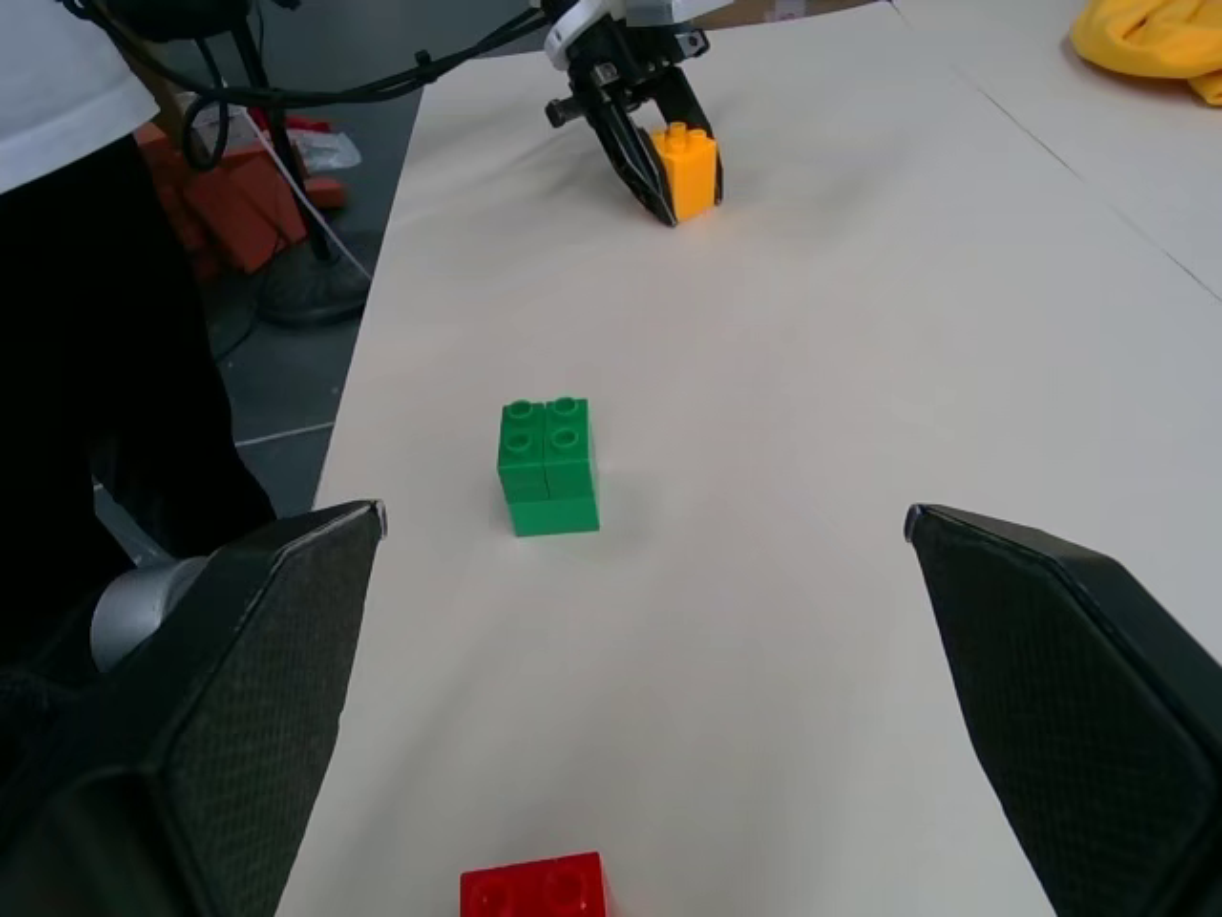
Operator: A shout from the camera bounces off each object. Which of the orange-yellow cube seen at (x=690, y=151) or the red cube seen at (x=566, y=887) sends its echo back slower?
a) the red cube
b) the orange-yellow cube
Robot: b)
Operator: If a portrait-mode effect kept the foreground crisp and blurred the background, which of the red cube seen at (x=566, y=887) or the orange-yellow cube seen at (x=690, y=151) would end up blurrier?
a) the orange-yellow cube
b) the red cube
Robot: a)
